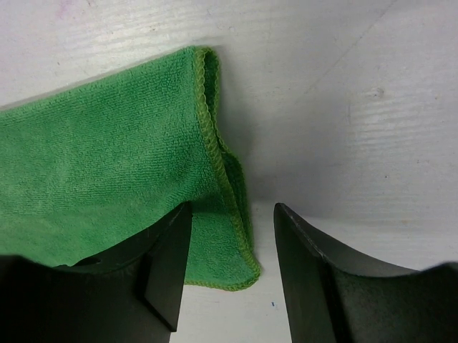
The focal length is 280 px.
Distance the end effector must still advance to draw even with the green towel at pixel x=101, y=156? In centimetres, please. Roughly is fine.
3 centimetres

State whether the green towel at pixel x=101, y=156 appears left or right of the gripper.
left

